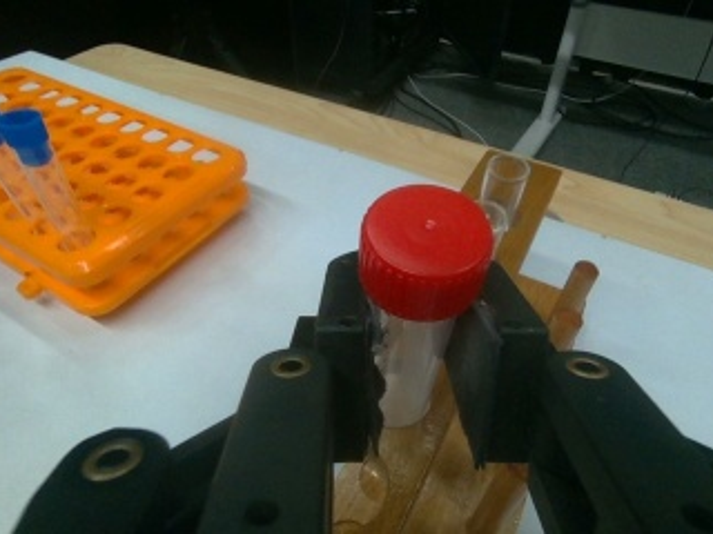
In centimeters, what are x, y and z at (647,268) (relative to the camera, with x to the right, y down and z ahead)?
(17.6, 0.1, 28.9)

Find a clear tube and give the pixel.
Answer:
(422, 292)

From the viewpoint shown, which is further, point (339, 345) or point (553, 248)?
point (553, 248)

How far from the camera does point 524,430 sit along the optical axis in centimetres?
7.2

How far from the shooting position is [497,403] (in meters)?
0.070

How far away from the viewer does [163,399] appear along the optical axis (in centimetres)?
22.9

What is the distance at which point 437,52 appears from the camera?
199.6 centimetres

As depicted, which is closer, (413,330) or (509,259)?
(413,330)

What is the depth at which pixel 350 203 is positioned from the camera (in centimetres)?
33.3

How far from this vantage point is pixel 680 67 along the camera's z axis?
132.4 cm

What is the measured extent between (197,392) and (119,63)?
469mm

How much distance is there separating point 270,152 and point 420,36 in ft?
5.622

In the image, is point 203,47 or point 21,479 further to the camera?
point 203,47

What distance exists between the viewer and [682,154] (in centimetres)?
150.3

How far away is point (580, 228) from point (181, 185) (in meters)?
0.249

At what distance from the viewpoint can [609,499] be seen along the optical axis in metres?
0.048

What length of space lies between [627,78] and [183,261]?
199.5 cm

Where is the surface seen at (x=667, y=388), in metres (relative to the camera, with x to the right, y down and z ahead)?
(0.151, 0.059, 0.231)
